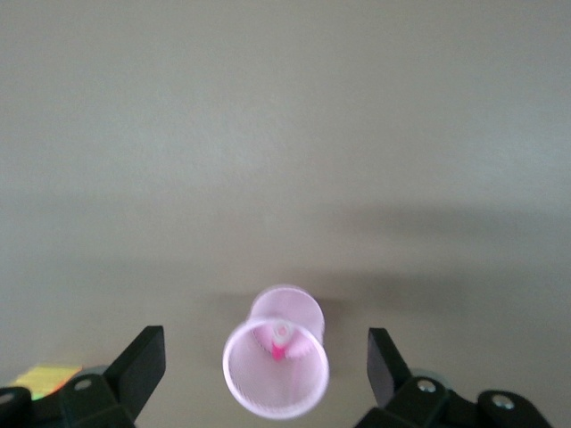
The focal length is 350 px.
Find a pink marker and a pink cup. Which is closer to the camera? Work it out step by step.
Pink marker: at (278, 343), depth ~ 38.2 cm
Pink cup: at (277, 375), depth ~ 34.7 cm
Depths: 34.7 < 38.2
Closer: pink cup
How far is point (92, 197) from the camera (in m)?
0.400
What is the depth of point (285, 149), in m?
0.370
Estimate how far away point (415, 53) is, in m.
0.346
